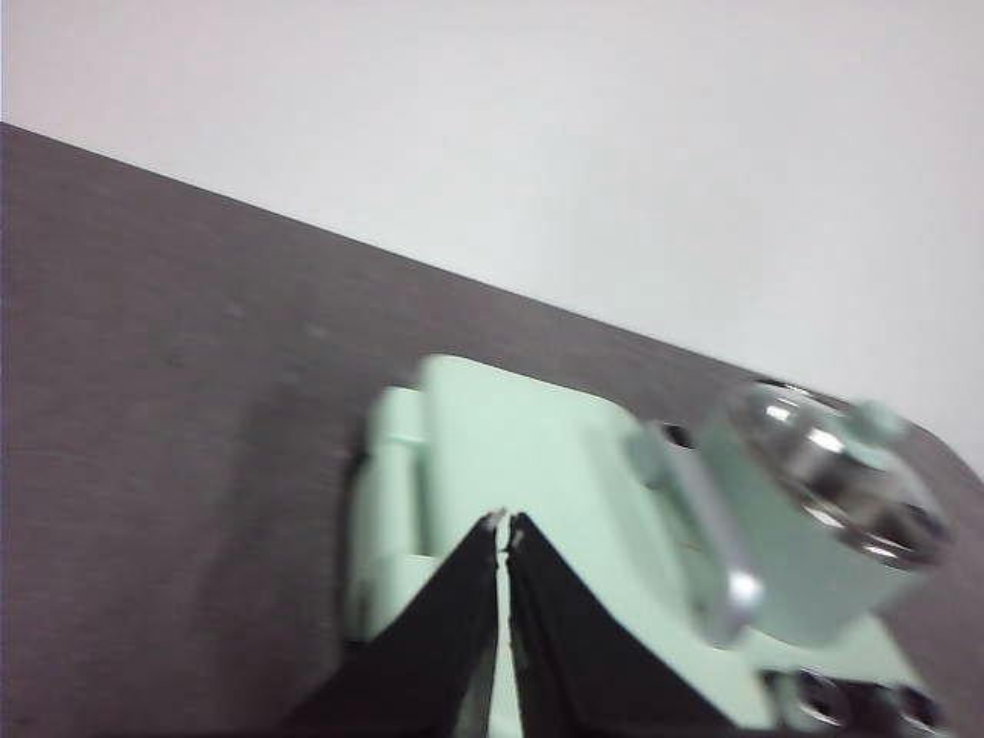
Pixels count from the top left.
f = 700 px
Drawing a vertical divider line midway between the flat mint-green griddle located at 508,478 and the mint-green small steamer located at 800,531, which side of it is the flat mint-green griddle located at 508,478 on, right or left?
Left

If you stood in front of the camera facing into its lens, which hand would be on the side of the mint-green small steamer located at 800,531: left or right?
Left

